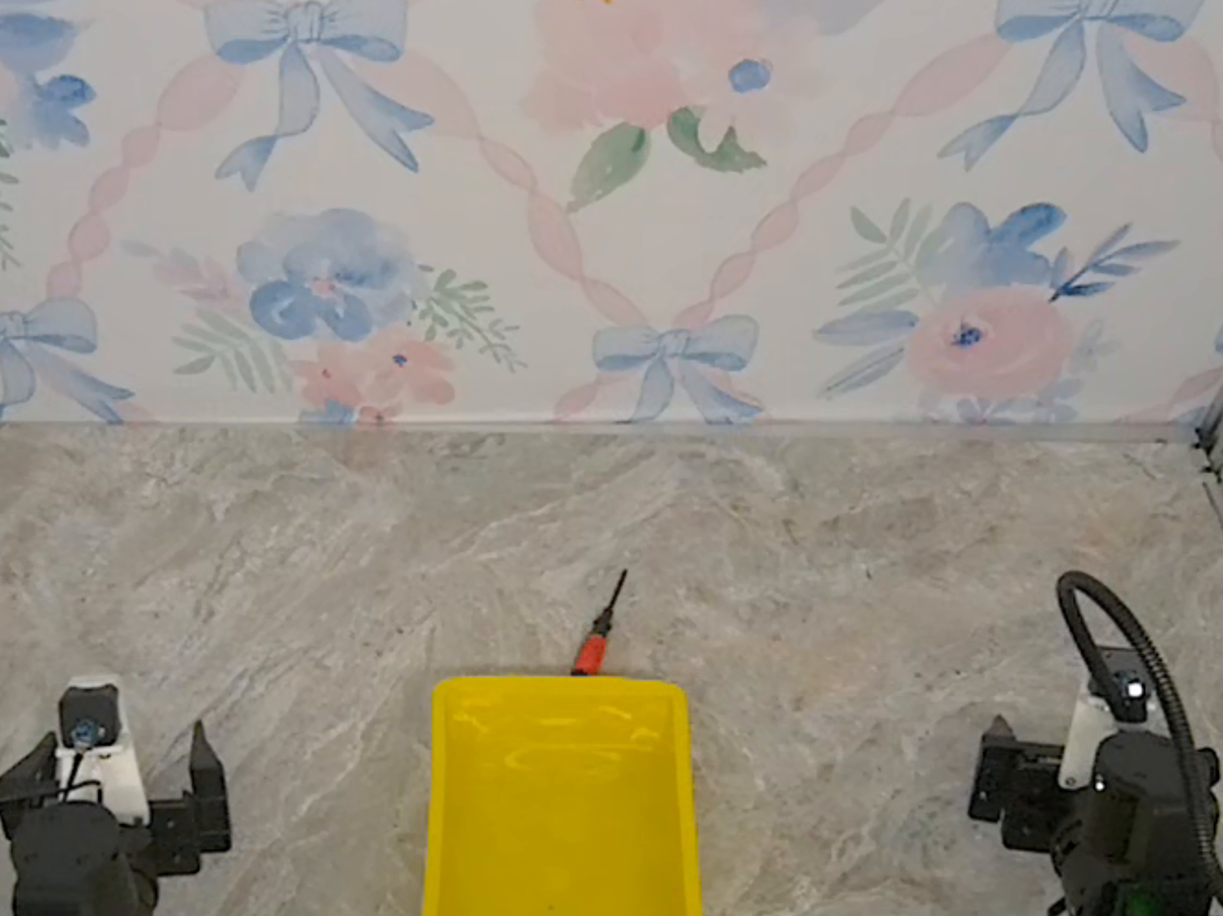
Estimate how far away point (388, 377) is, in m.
1.218
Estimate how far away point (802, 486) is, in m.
1.189
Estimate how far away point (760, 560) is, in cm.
114.1
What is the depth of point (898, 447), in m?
1.219
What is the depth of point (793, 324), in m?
1.182
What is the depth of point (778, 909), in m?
0.948
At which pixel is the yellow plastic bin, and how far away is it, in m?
(562, 883), 0.955 m
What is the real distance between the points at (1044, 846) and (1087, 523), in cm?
38.4
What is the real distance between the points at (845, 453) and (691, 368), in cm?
15.5
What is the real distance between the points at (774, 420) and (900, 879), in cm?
46.3
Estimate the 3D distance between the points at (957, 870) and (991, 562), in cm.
29.1
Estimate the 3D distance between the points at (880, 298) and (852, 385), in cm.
9.6
